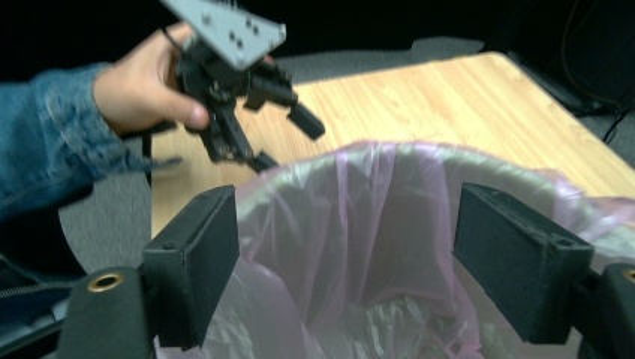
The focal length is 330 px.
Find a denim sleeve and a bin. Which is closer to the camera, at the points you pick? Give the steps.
Denim sleeve: pixel (62, 150), depth ≈ 27.4 cm
Bin: pixel (372, 189), depth ≈ 17.5 cm
Compare the depths: 17.5 < 27.4
Closer to the camera: bin
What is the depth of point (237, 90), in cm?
28.2
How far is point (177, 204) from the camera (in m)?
0.374
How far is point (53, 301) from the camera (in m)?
0.354
